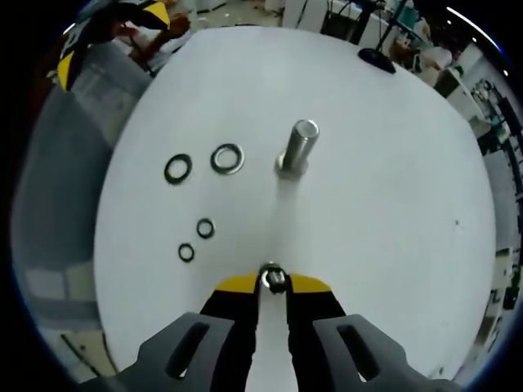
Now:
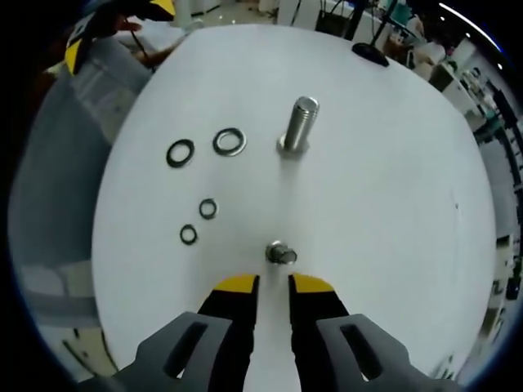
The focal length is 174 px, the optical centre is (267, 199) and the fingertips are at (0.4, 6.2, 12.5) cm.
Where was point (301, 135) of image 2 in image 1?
[300, 158]
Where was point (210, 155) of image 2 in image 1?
[208, 172]
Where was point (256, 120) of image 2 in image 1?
[255, 135]
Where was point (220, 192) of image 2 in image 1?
[217, 210]
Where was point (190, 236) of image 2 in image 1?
[188, 253]
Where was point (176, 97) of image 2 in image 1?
[175, 108]
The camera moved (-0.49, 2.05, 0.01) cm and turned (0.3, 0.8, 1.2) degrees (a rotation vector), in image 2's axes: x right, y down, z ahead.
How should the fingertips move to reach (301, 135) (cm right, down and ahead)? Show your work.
In image 1: (300, 158)
Lens distortion: too large to triangulate
Estimated depth ≈ 14.0 cm
Right of the camera ≈ 3.0 cm
Down from the camera ≈ -5.4 cm
From the fingertips = (right, down, depth) − fingertips = (3.0, -5.4, 14.0) − (0.4, 6.2, 12.5) = (2.6, -11.6, 1.5) cm
Between the fingers? no
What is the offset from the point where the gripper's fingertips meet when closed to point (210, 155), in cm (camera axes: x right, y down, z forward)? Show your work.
In image 1: (208, 172)
Lens distortion: too large to triangulate
Estimated depth ≈ 16.8 cm
Right of the camera ≈ -5.9 cm
Down from the camera ≈ -4.5 cm
From the fingertips = (right, down, depth) − fingertips = (-5.9, -4.5, 16.8) − (0.4, 6.2, 12.5) = (-6.3, -10.7, 4.3) cm
Between the fingers? no
